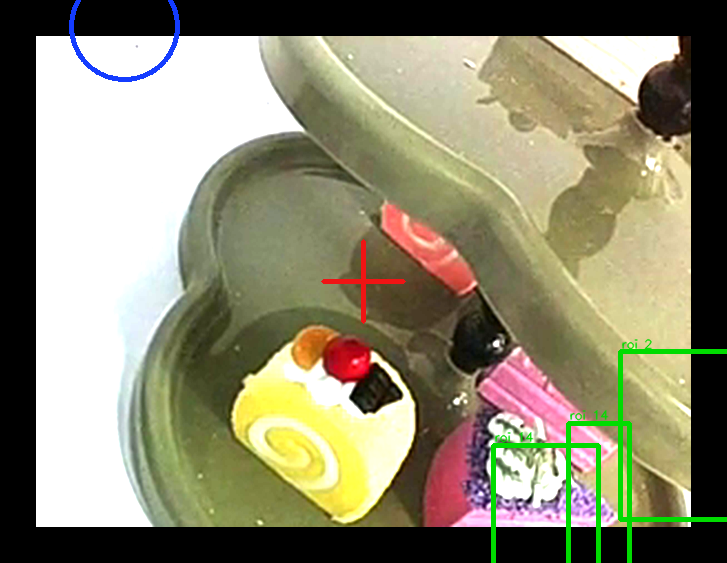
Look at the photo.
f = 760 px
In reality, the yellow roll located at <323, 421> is 57 millimetres wide.
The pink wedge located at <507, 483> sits 256 millimetres from the camera.
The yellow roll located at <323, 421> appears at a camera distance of 238 millimetres.
